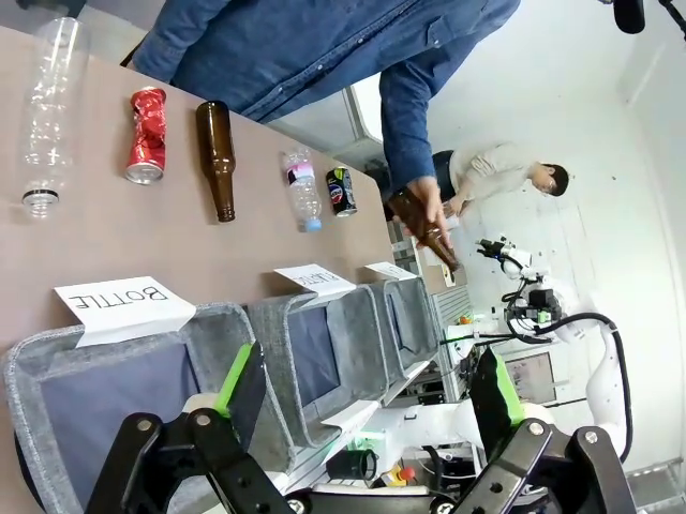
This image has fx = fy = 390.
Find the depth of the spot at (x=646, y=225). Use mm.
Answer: 2542 mm
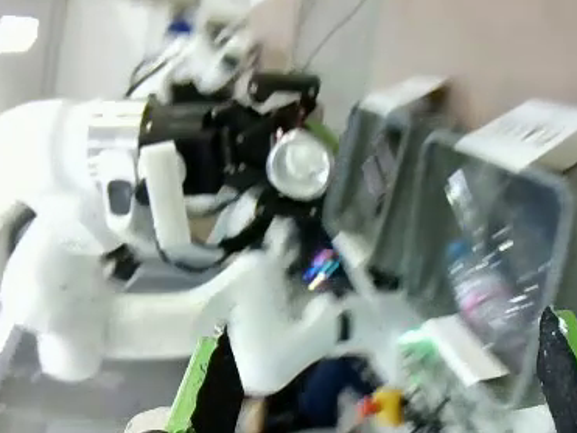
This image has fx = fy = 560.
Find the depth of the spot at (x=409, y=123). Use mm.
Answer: 731 mm
